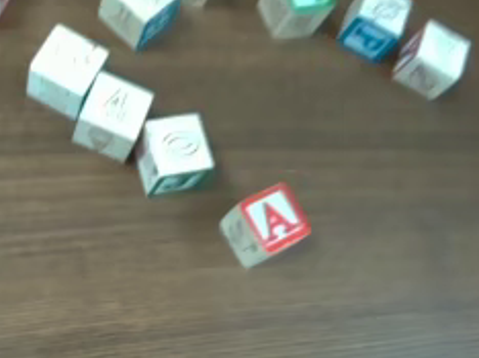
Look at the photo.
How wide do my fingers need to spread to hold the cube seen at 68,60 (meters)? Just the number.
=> 0.031
